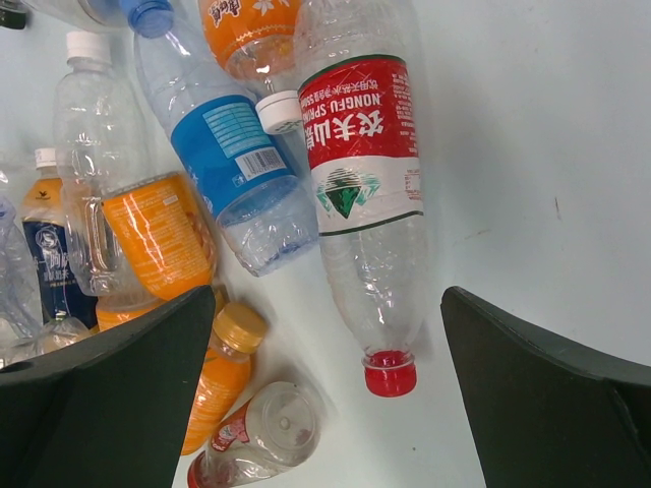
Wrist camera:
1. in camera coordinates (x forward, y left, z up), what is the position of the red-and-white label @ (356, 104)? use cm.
[19.8, -1.3, 7.1]
